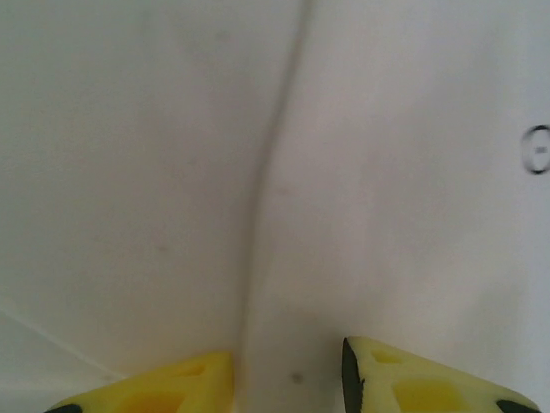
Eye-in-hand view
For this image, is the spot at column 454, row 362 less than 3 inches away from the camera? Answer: Nope
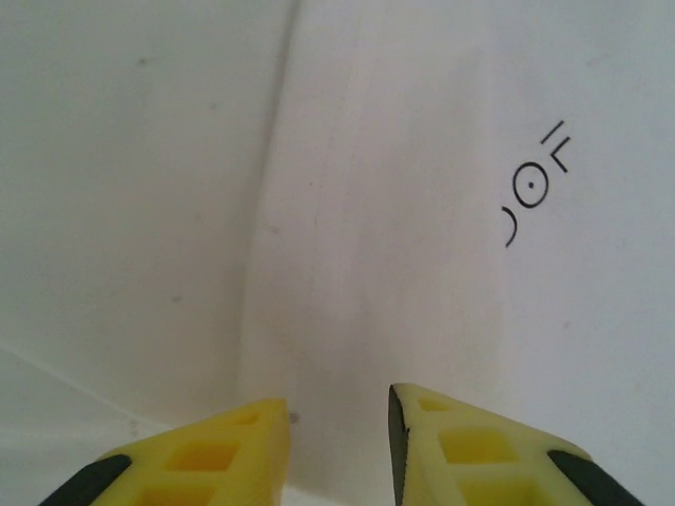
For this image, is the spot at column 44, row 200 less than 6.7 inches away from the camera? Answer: Yep
